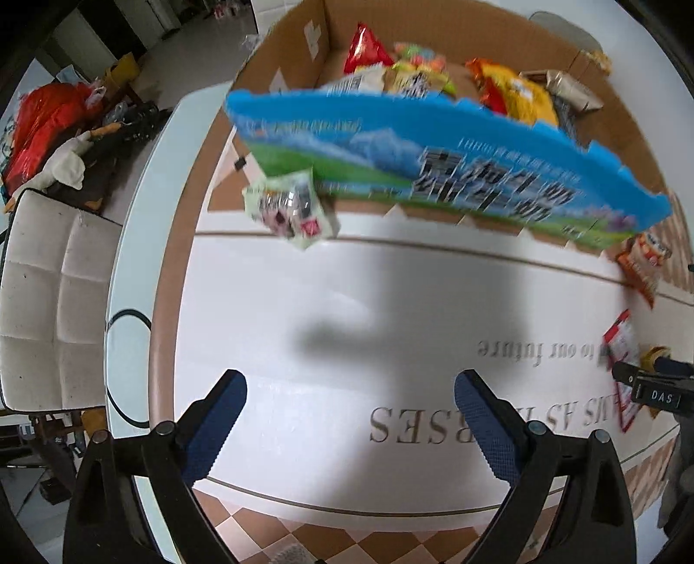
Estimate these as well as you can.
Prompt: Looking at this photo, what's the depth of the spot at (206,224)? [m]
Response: roughly 0.213 metres

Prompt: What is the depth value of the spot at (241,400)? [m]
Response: roughly 0.101 metres

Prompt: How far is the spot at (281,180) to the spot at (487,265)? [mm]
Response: roughly 173 millimetres

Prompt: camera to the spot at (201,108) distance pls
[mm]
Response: roughly 245 millimetres

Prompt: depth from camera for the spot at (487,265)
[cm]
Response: roughly 19.7 centimetres

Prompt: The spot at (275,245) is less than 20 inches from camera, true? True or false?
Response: true

